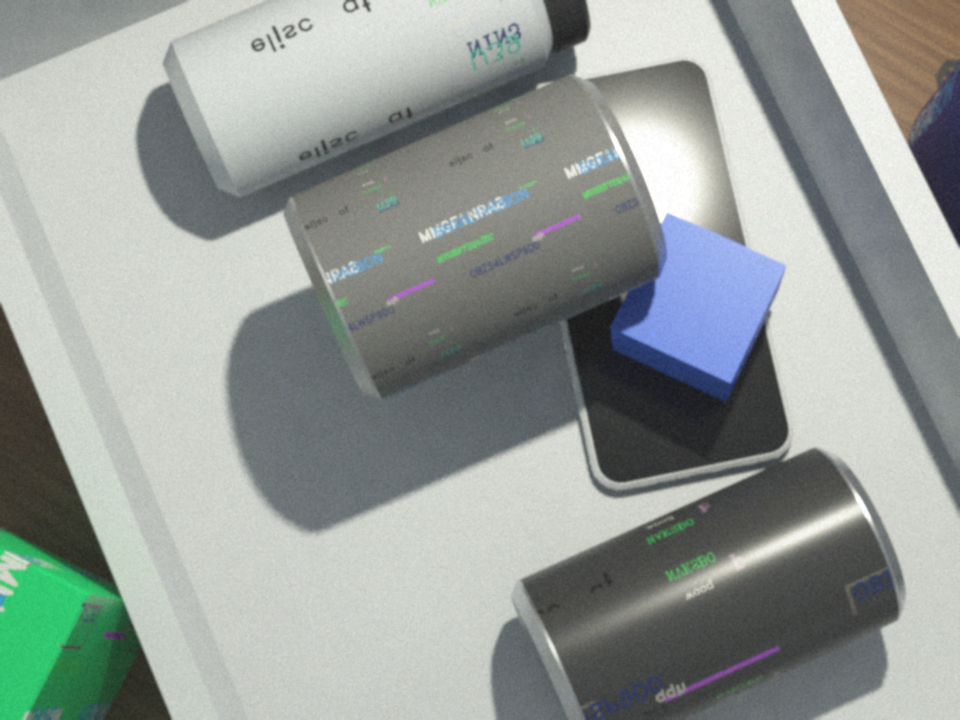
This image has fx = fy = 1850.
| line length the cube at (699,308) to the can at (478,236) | 9 centimetres |
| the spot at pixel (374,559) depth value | 67 centimetres |
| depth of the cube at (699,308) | 63 centimetres |
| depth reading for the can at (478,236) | 58 centimetres |
